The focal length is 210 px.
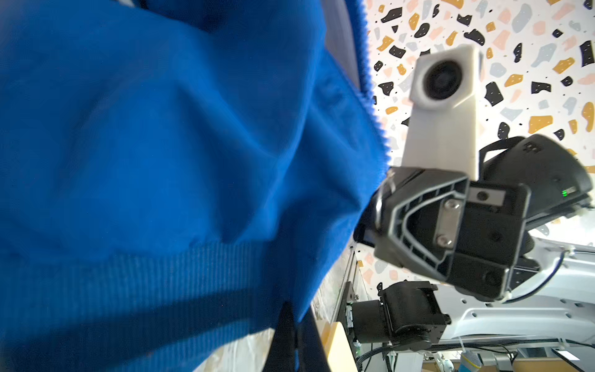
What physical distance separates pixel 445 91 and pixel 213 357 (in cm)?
21.0

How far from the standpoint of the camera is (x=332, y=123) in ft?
0.216

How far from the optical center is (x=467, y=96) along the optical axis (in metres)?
0.129

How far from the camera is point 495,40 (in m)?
0.577

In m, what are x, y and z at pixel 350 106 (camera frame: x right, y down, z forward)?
(0.018, -0.026, 0.066)

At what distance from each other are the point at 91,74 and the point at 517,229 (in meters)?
0.204

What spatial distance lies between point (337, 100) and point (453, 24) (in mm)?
813

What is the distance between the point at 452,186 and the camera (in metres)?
0.118

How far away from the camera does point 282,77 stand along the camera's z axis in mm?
62

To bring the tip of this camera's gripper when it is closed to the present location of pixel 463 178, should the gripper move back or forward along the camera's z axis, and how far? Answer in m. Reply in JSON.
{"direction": "forward", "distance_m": 0.025}

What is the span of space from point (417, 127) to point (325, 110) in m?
0.120

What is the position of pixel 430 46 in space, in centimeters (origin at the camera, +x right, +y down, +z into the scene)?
(40.2, -41.0, 61.4)

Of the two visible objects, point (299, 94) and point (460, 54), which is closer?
point (299, 94)

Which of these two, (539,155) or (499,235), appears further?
(539,155)

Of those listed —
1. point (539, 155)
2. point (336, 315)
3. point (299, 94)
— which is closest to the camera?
point (299, 94)

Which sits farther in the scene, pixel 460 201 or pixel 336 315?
pixel 336 315

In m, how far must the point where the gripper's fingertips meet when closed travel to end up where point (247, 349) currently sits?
0.079

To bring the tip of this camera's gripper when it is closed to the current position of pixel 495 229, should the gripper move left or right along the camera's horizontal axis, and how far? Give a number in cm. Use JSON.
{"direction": "right", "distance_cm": 12.4}

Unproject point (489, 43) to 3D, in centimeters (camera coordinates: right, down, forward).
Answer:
(54.4, -39.6, 58.1)

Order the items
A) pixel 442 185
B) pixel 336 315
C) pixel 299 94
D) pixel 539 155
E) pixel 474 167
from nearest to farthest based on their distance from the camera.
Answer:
1. pixel 299 94
2. pixel 442 185
3. pixel 474 167
4. pixel 539 155
5. pixel 336 315

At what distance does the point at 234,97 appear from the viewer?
6.4 centimetres

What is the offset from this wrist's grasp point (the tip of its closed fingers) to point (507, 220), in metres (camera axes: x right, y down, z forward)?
(0.129, -0.037, 0.031)

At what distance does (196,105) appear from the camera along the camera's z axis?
0.188 ft

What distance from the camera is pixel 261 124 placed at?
62mm

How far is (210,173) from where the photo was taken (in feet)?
0.201

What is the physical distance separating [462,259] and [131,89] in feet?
0.572

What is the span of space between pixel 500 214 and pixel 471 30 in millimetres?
741
